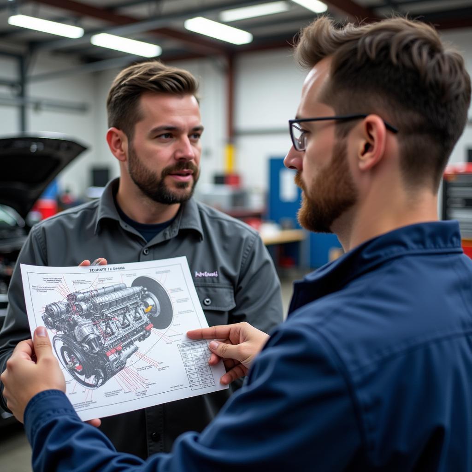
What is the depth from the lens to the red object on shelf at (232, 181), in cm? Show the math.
Edge pixels: (224, 180), (240, 180)
Physical span across the line of sight ≈ 32.1 cm
Apparent span = 240 - 224 = 16 px
Focal length ≈ 490 px
Depth = focal length × physical span / apparent span = 490 × 32.1 / 16 = 983.1 cm
